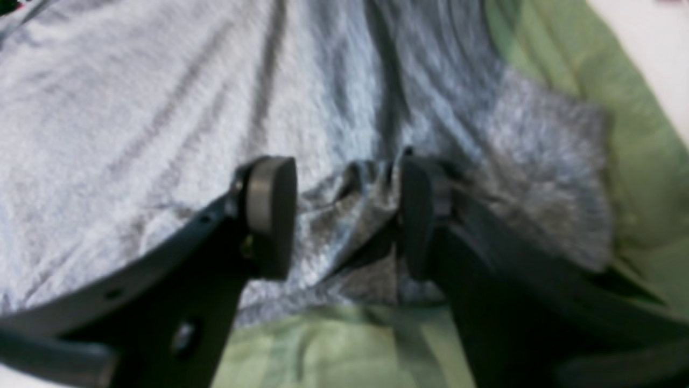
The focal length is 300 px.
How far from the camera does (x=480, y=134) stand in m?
0.15

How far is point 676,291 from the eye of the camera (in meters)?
0.12

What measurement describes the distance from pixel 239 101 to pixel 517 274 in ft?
0.65

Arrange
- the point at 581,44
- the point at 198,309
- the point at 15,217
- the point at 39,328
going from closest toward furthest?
1. the point at 39,328
2. the point at 198,309
3. the point at 581,44
4. the point at 15,217

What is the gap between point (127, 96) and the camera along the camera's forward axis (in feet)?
0.77

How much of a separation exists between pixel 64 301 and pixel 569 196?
17.0cm

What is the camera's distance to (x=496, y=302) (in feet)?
0.21

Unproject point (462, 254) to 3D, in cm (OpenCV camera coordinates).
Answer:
(2.9, 1.5, 7.4)

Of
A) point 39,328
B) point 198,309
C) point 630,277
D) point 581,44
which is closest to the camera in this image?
point 39,328

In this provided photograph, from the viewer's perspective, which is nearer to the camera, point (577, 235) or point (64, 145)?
point (577, 235)

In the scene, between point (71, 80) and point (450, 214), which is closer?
point (450, 214)

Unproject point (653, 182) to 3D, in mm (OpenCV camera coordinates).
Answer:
(144, -6, 136)

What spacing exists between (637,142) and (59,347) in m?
0.21

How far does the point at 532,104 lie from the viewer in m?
0.15

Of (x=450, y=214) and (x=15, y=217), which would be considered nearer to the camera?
(x=450, y=214)

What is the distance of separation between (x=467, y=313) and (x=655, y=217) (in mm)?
125

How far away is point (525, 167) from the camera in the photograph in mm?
142

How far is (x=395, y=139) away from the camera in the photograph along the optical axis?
16.5 centimetres

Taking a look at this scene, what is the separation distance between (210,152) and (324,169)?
0.08m

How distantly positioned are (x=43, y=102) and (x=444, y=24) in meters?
0.34

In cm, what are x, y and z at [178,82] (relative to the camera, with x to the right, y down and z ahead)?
(-12.7, -8.6, 22.5)

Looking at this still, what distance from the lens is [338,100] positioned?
0.602ft

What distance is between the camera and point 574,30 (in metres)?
0.17
